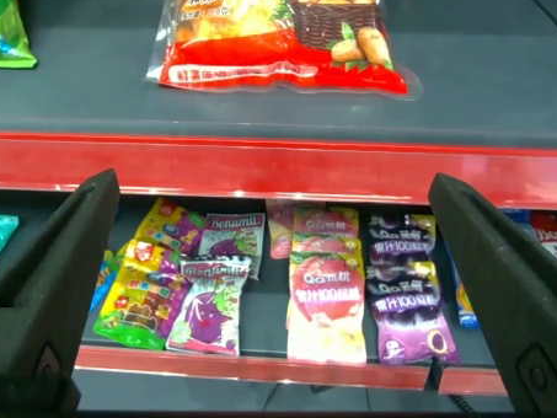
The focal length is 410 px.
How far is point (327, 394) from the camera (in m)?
0.901
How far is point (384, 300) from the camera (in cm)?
62.1
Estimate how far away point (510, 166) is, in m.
0.260
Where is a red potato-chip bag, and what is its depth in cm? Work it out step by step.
Location: (278, 31)
Endpoints: (158, 29), (387, 36)
Size in pixels = sqrt((387 - 158)^2 + (36 - 29)^2) = 229 px
Actual size: about 16.6 cm
Depth = focal length * actual size / size in pixels = 410 * 16.6 / 229 = 29.7 cm
